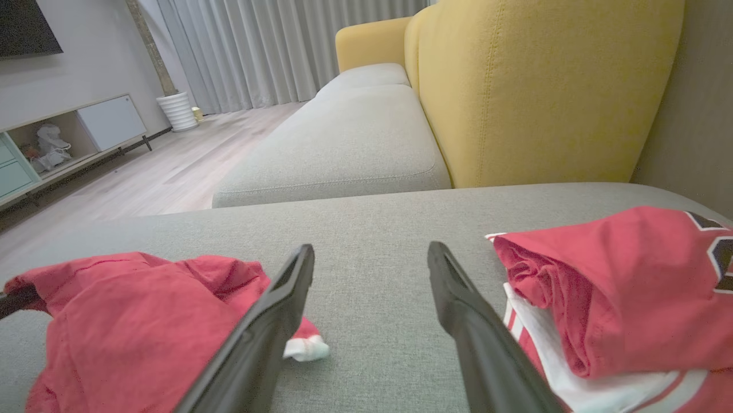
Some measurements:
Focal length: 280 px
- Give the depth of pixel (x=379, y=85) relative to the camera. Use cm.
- Around 150.0 centimeters.
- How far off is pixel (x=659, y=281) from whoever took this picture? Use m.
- That's 0.180 meters.
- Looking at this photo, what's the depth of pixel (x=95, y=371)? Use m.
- About 0.156 meters.
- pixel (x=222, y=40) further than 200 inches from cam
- no
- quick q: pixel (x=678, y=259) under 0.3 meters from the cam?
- yes
